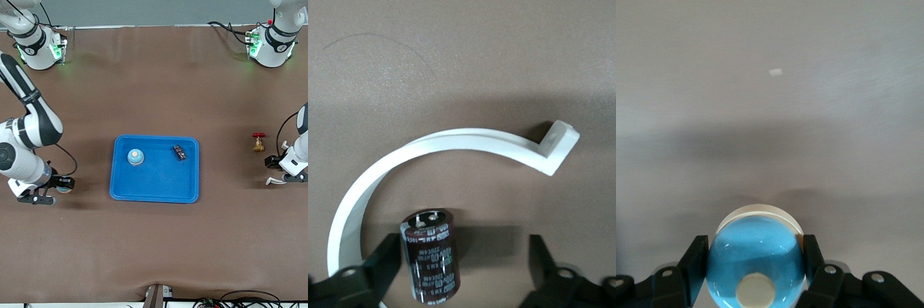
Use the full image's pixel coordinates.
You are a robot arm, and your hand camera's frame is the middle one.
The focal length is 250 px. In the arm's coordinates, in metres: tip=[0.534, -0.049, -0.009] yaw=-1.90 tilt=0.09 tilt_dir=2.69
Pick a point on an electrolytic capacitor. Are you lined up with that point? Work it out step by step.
Electrolytic capacitor: pixel (431, 257)
Spot straight below the gripper: (464, 250)
Offset right in the picture ≈ -0.016 m
Offset up in the picture ≈ 0.013 m (as if seen from straight overhead; perspective puts the point's pixel below the landing spot)
Picture right, in the arm's axes = (cos(yaw), sin(yaw)) = (cos(-1.90), sin(-1.90)) = (-0.323, -0.946)
Picture up, in the arm's axes = (-sin(yaw), cos(yaw)) = (0.946, -0.323)
Move = offset right × picture right + offset up × picture up = -0.016 × (-0.323, -0.946) + 0.013 × (0.946, -0.323) = (0.017, 0.011) m
Target = tip + move = (0.534, -0.049) + (0.017, 0.011) = (0.551, -0.038) m
Distance to move = √(0.017² + 0.011²) = 0.02025 m
Lined up (within 0.02 m)? 0.02025 ≥ 0.02, so no
